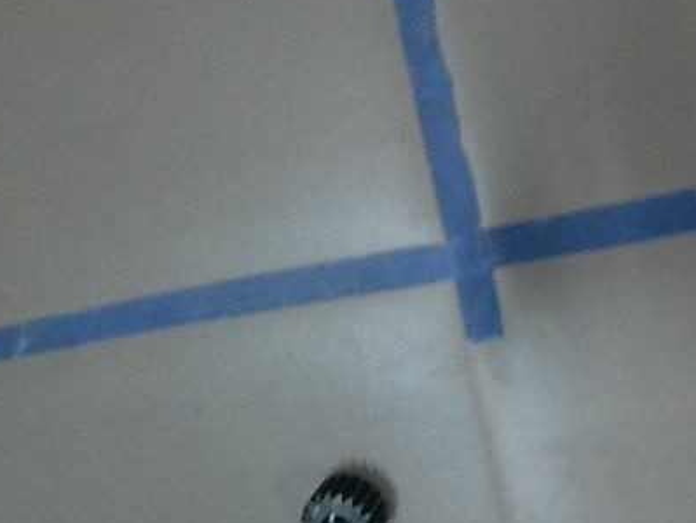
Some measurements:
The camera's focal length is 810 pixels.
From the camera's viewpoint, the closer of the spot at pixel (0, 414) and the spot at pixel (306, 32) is the spot at pixel (306, 32).
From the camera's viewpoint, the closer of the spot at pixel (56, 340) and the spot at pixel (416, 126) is the spot at pixel (416, 126).
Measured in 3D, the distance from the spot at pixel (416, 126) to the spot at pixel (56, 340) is 5 inches.
